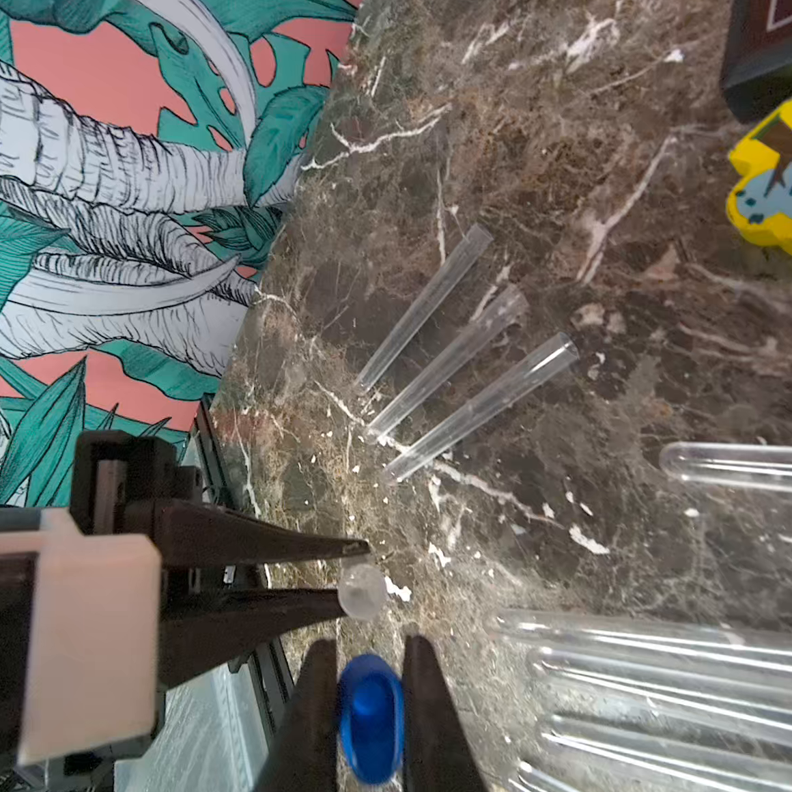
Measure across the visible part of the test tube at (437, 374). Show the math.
Physical size ≈ 14.4 cm
Opposite edges: (374, 435), (521, 294)
Size in the image = √((521 - 374)² + (435 - 294)²) = 204 px
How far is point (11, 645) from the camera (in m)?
0.075
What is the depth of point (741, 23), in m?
0.175
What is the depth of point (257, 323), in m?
0.613
